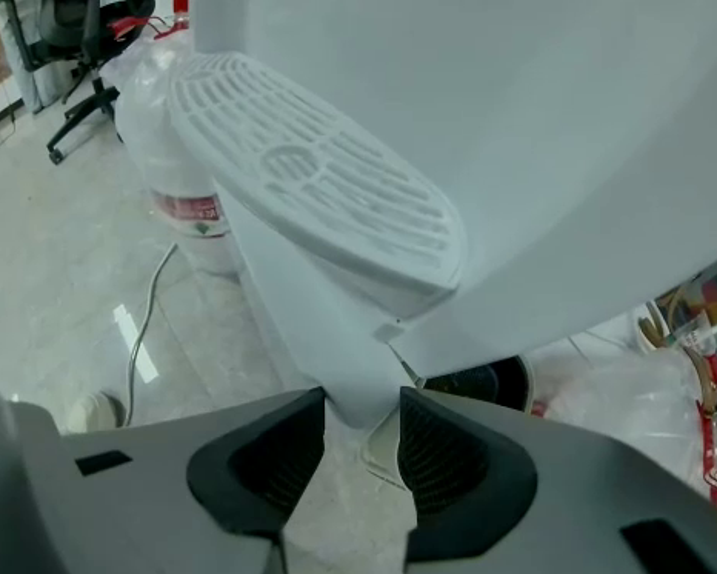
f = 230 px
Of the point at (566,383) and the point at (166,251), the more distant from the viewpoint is the point at (166,251).
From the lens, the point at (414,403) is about 0.099m away.
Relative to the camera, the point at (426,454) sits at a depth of 0.088m.
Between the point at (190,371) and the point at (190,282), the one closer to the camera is the point at (190,371).
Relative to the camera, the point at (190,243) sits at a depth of 0.388m.
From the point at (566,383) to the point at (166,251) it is 0.864m.
